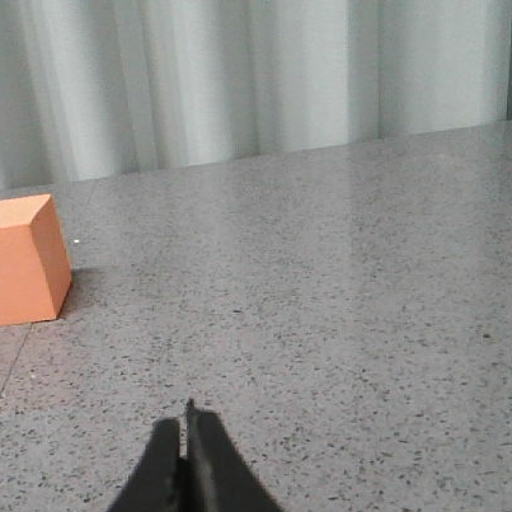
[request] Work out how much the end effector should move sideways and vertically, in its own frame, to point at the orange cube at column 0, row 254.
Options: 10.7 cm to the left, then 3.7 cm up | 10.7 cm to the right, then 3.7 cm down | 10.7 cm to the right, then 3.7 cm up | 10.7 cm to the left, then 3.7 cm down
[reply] 10.7 cm to the left, then 3.7 cm down
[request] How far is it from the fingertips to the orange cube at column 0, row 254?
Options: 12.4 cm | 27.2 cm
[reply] 27.2 cm
